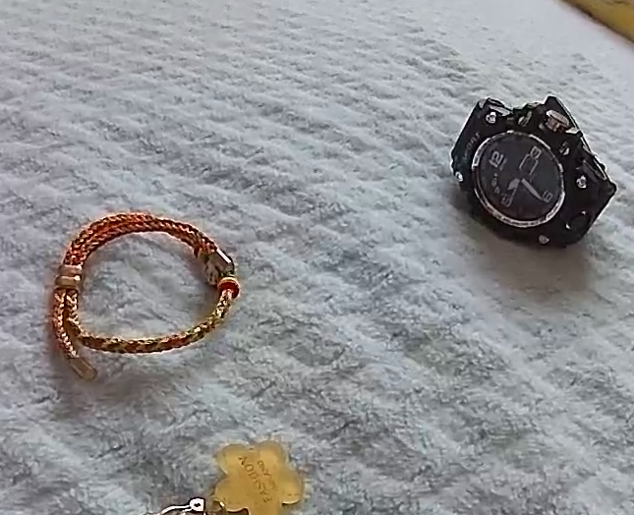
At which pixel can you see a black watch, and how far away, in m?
(532, 179), 0.223 m

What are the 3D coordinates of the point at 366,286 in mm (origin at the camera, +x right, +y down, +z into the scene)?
(15, 9, 183)

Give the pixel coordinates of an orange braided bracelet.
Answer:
(139, 287)

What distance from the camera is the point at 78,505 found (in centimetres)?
11.3

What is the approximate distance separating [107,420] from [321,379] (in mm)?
55

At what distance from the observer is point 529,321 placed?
19.0 centimetres

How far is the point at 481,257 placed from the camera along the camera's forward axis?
211mm

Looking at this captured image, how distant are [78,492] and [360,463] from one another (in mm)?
66

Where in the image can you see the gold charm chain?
(247, 508)

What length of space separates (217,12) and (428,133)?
0.530 feet

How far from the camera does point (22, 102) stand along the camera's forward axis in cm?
23.5

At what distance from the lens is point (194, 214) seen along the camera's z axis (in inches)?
7.67

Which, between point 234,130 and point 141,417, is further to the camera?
point 234,130

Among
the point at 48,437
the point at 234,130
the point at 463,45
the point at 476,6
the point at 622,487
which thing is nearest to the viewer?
the point at 48,437

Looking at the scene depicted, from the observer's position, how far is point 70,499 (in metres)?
0.114

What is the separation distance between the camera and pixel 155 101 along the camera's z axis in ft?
0.818

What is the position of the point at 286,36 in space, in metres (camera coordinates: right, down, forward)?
(-0.015, -0.129, 0.334)

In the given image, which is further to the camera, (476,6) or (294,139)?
(476,6)

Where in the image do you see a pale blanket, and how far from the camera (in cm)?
[355,41], 34.5 cm

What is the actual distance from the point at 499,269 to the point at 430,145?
8.0 cm

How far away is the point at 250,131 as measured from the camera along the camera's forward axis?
0.243 metres
